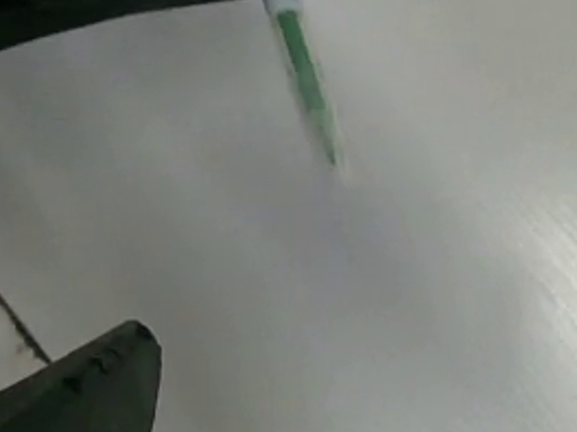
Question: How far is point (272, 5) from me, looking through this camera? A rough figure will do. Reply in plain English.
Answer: The distance from the camera to point (272, 5) is 23 centimetres.

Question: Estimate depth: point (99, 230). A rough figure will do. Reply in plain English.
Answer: Point (99, 230) has a depth from the camera of 41 centimetres.

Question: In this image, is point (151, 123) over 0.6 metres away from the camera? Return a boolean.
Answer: false

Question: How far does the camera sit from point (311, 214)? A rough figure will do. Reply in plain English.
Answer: Seen from the camera, point (311, 214) lies at a depth of 39 centimetres.

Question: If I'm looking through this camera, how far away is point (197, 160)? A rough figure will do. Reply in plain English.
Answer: Point (197, 160) lies at roughly 40 centimetres from the camera.

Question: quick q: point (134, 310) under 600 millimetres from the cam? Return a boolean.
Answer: true

